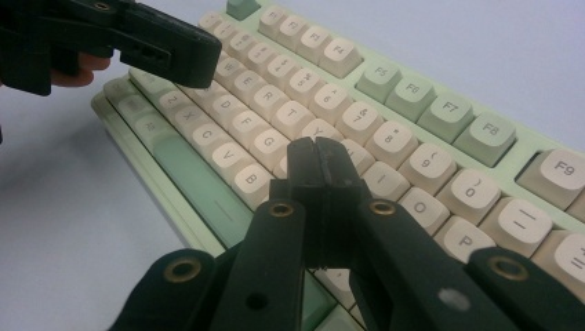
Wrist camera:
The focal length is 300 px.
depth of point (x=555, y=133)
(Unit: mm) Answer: Its depth is about 164 mm.
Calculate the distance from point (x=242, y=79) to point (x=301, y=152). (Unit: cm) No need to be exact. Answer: Close to 10 cm.
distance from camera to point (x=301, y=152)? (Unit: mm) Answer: Depth: 91 mm.
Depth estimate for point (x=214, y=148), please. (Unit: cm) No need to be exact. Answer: Somewhere near 15 cm.
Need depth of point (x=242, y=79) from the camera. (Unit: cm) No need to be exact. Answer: Depth: 17 cm.
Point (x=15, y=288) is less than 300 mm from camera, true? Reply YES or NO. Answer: YES
